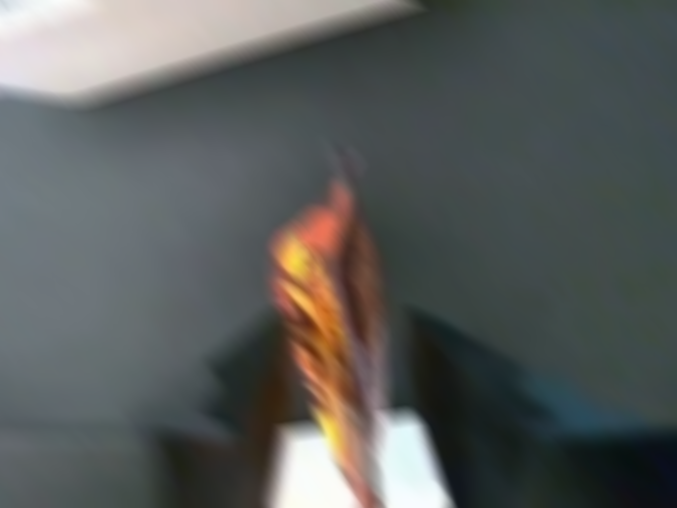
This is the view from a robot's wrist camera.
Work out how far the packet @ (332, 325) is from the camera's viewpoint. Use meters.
0.098 m
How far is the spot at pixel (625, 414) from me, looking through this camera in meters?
0.204 m
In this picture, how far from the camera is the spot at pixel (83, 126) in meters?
0.171 m
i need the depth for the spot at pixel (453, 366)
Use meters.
0.080 m
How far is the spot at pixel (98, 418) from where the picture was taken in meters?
0.185 m
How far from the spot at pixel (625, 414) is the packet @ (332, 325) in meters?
0.172 m
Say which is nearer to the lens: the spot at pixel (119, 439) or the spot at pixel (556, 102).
the spot at pixel (119, 439)
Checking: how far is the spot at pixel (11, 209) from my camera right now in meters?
0.172 m
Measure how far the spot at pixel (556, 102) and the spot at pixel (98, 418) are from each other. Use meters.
0.228 m
